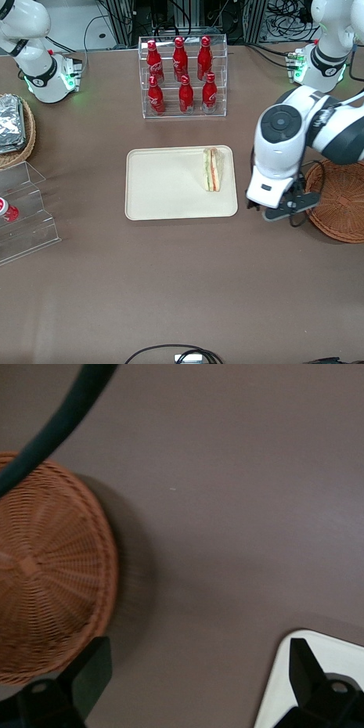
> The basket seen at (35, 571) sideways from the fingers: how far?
9.6 inches left
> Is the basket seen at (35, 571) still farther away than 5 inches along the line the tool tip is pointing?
Yep
